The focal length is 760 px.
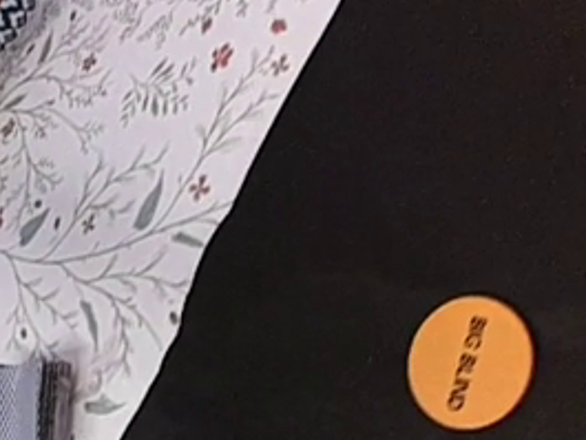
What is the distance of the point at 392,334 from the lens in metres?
0.29

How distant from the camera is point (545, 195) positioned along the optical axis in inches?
10.83

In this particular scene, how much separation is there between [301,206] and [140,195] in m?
0.12

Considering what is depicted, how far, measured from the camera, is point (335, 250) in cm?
32.1

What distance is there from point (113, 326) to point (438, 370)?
19.0 centimetres

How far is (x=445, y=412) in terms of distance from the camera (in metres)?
0.27

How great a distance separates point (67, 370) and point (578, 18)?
12.11 inches

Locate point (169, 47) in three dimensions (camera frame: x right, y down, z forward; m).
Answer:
(-0.073, -0.105, 0.446)

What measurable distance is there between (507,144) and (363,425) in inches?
4.89

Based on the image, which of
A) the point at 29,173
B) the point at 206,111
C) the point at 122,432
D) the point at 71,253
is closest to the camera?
the point at 122,432

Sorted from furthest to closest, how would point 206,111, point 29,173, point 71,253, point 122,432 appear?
point 29,173 > point 71,253 > point 206,111 > point 122,432

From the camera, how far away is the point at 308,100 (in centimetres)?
36.0

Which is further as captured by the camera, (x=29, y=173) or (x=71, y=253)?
(x=29, y=173)

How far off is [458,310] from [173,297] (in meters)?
0.15

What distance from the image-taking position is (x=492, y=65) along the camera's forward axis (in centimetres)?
30.8

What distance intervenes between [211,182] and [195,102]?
0.180 feet

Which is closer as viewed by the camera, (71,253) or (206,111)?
(206,111)

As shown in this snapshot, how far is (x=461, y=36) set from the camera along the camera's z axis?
1.058ft

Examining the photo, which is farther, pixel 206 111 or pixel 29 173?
pixel 29 173

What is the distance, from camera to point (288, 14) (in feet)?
1.29

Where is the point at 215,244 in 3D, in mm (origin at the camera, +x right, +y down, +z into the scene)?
(-37, 12, 359)

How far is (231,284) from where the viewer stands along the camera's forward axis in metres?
0.34

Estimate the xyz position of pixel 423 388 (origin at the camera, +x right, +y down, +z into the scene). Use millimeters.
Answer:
(49, 62, 275)
